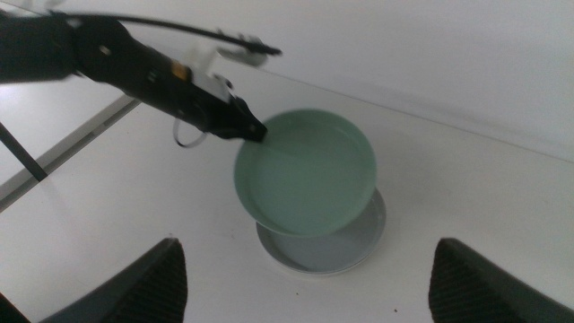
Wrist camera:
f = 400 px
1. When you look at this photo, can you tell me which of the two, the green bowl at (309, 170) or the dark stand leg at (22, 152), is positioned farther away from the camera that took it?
dark stand leg
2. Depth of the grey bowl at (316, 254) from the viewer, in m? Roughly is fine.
0.55
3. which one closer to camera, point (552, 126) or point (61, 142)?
point (552, 126)
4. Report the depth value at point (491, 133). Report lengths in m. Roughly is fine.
0.66
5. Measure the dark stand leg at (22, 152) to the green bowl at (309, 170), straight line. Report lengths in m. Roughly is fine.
0.48
